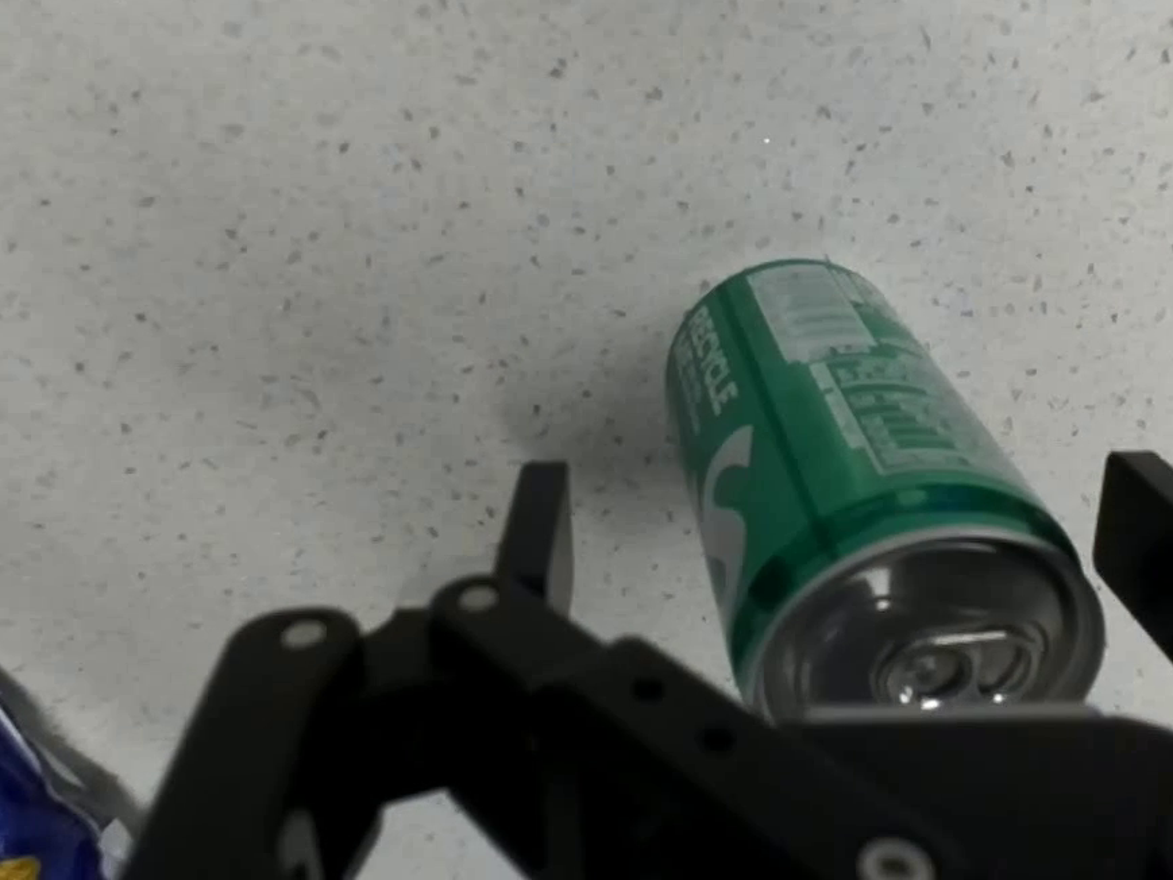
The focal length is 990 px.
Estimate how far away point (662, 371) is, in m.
0.239
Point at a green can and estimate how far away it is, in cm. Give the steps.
Position in the image: (863, 490)
Edges: (701, 535), (1009, 460)
Span in the image = √((1009 − 701)² + (535 − 460)²) = 317 px
True span ≈ 5.3 cm
Distance = focal length × true span / span in the image = 990 × 5.3 / 317 = 16.6 cm
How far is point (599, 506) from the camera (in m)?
0.255
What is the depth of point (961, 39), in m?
0.210
